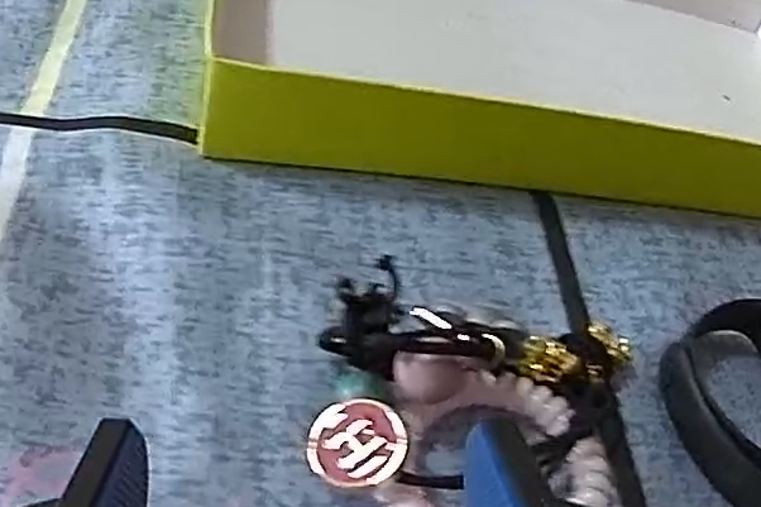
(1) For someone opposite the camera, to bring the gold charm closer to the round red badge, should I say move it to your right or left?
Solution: Right
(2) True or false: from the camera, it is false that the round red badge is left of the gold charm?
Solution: False
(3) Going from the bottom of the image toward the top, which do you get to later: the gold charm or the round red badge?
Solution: The gold charm
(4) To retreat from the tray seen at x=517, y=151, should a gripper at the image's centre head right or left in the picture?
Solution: Left
